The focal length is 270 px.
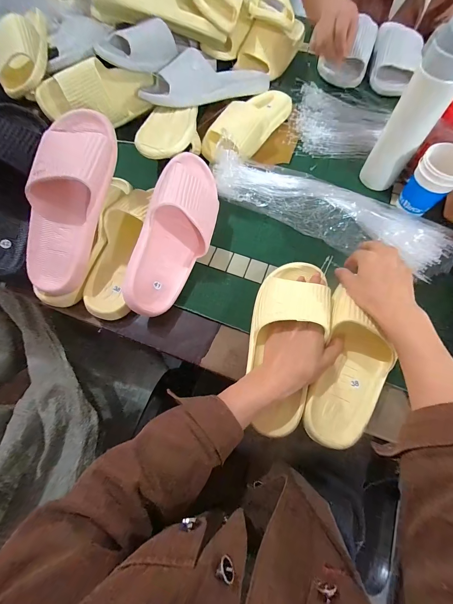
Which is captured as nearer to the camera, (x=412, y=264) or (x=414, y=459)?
(x=414, y=459)

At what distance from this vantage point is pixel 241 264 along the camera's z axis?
457 millimetres

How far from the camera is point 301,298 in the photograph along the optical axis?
1.224 ft

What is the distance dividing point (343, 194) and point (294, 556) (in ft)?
1.66

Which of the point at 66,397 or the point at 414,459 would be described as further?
the point at 66,397

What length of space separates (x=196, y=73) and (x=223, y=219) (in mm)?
291

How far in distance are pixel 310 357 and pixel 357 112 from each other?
0.54 meters

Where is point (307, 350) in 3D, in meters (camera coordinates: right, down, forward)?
(0.102, 0.061, 0.346)

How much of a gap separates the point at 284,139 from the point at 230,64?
281 mm

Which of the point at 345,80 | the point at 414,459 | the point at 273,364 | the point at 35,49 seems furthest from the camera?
the point at 345,80

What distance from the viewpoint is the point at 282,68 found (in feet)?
2.21

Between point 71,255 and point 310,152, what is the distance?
1.607ft

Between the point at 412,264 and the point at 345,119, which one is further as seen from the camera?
the point at 345,119

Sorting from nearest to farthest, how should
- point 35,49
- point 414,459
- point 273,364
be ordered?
point 414,459 → point 273,364 → point 35,49

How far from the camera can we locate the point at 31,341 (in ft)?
1.76

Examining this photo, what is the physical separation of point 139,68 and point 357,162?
0.48 meters

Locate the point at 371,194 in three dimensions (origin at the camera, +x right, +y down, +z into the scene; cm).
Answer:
(28.2, -20.8, 53.1)

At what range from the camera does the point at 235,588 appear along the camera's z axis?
0.674 ft

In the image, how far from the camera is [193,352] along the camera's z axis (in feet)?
1.31

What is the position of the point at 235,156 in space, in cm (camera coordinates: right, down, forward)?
(1.5, -24.7, 46.6)

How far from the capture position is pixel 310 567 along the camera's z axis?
247 millimetres

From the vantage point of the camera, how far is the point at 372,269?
0.35 metres

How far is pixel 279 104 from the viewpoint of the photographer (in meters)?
0.59
